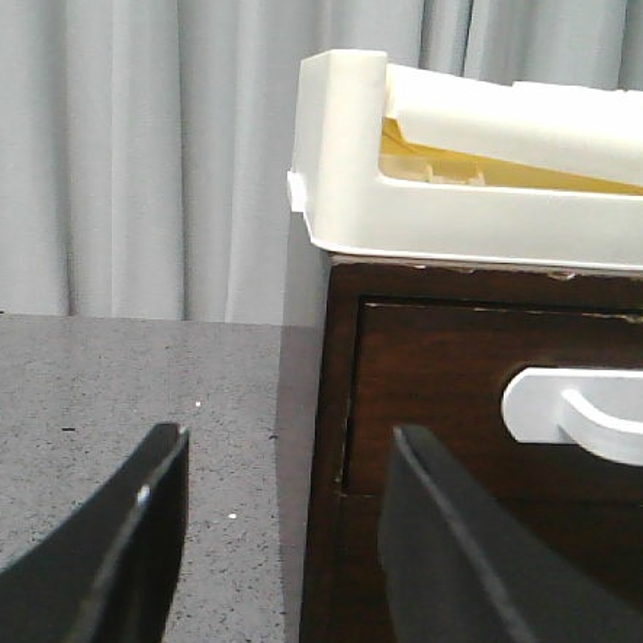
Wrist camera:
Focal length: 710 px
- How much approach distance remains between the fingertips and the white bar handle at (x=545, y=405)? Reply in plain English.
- It's 13.6 centimetres.
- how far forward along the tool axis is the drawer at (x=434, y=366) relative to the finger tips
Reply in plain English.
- The drawer at (x=434, y=366) is 14.1 centimetres ahead.
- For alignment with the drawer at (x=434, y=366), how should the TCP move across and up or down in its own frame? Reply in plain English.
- Go 5.6 centimetres to the right and 5.6 centimetres down.
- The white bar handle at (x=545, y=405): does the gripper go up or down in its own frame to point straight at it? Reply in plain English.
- Move the gripper down.
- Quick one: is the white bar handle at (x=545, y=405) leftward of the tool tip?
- No.
